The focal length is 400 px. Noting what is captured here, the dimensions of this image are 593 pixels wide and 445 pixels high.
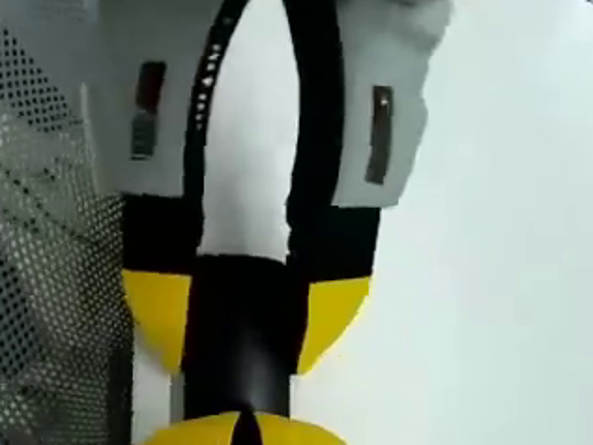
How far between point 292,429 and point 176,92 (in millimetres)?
93

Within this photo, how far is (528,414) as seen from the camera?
15.9 centimetres

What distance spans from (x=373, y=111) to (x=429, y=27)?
2.9 centimetres

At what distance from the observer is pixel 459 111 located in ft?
0.835

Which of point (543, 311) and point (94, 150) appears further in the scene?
point (543, 311)

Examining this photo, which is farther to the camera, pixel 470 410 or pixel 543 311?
pixel 543 311

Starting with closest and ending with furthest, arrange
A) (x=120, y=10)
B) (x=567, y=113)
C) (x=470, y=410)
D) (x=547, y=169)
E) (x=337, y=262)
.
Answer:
1. (x=120, y=10)
2. (x=337, y=262)
3. (x=470, y=410)
4. (x=547, y=169)
5. (x=567, y=113)

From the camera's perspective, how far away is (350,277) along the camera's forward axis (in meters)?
0.126

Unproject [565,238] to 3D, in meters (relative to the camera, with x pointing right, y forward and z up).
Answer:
(0.182, 0.220, -0.009)

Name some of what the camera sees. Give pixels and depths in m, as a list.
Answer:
- remote (242, 348): 0.138 m

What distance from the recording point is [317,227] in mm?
117

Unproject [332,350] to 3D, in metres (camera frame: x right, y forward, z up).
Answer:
(0.016, 0.160, -0.054)

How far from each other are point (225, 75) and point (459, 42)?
219mm

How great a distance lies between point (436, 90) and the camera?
26.0cm

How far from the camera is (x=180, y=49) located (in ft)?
0.284

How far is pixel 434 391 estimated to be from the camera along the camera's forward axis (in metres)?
0.159

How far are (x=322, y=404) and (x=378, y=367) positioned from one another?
30 mm

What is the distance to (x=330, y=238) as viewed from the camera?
11.9 centimetres
